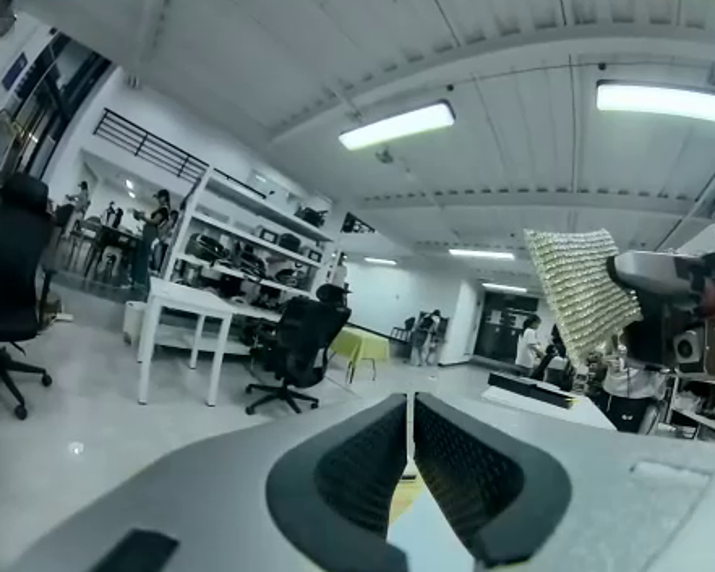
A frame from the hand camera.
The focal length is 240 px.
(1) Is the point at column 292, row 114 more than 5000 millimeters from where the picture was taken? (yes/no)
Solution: No.
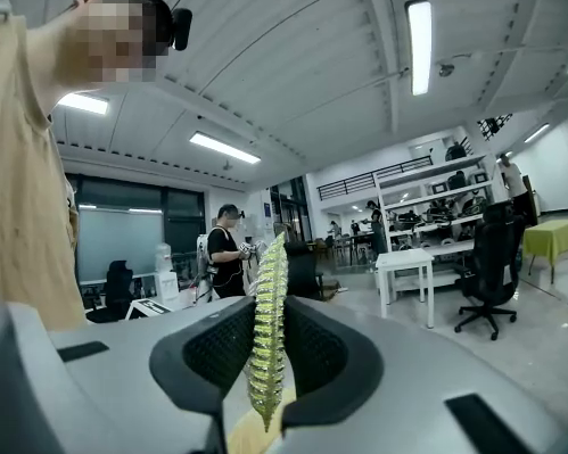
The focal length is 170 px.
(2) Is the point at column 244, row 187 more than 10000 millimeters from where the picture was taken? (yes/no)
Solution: No.
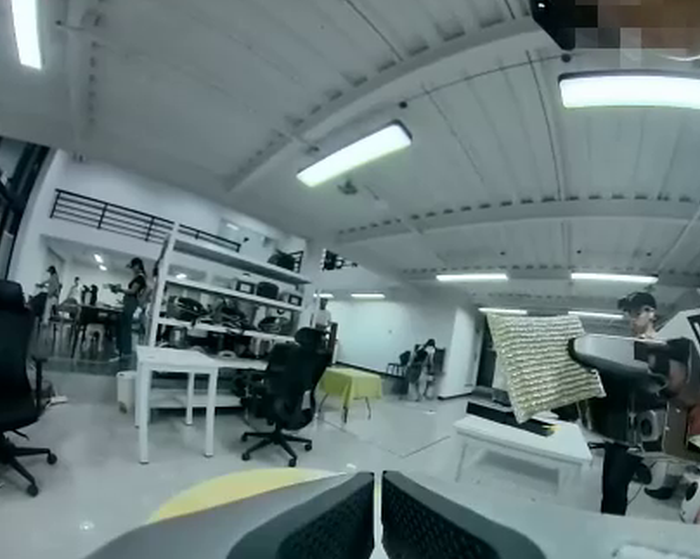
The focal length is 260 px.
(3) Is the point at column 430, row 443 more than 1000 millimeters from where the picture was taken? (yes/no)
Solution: Yes.
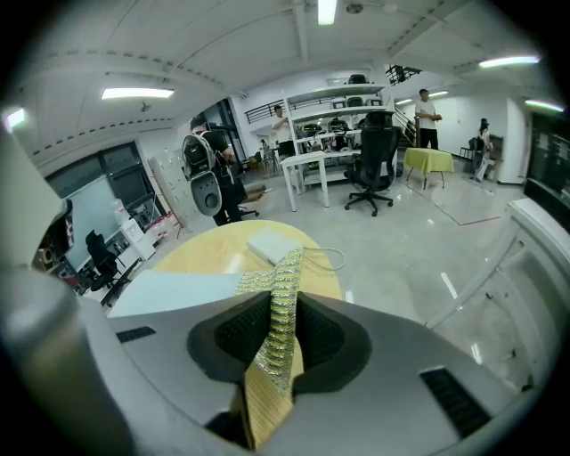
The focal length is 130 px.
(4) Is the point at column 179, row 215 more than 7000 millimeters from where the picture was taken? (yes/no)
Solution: No.
